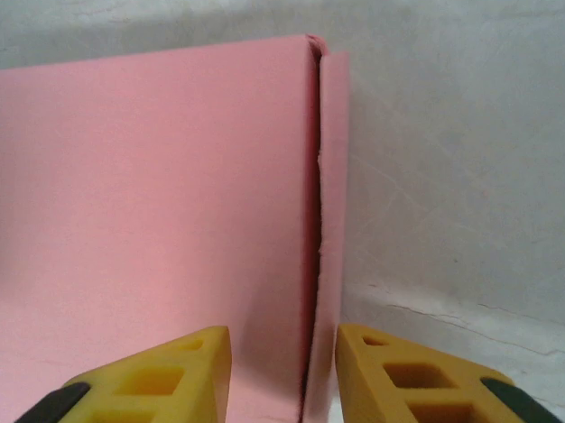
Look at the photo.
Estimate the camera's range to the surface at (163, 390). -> about 0.073 m
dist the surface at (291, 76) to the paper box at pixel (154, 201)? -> about 0.058 m
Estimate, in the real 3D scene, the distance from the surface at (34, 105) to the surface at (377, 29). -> about 0.125 m
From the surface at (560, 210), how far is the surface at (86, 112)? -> about 0.155 m
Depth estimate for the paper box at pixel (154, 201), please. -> about 0.114 m
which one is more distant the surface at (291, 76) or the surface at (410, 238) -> the surface at (410, 238)
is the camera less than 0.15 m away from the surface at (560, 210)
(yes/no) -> yes
